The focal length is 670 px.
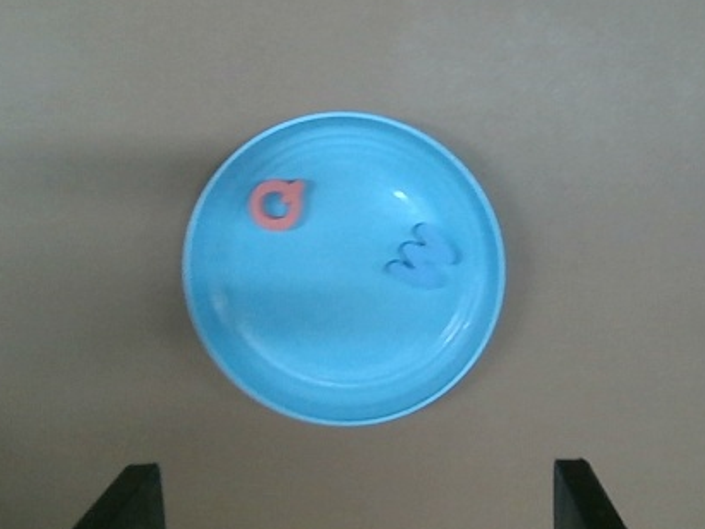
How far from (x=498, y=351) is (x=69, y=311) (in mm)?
286

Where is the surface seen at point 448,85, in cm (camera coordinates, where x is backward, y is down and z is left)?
(-40.6, -11.2, -6.0)

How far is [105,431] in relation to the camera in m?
0.47

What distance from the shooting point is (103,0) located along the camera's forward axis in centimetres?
41.3

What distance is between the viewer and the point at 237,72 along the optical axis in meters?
0.42

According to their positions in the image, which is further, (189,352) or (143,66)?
(189,352)

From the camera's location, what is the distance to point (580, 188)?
0.41 meters

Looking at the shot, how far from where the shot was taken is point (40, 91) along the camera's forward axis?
42.9 centimetres

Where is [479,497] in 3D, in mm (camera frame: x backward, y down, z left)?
(-460, 160, -88)

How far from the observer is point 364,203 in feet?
1.38

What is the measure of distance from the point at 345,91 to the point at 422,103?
0.160ft

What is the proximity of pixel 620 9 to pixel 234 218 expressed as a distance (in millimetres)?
273

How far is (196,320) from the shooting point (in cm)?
42.4

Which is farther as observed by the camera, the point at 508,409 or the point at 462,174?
the point at 508,409

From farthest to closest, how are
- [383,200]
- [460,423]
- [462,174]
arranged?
[460,423] → [383,200] → [462,174]

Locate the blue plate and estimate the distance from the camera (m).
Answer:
(331, 320), 0.437 m

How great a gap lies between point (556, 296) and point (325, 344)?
6.08 inches

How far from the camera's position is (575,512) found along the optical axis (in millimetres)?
129
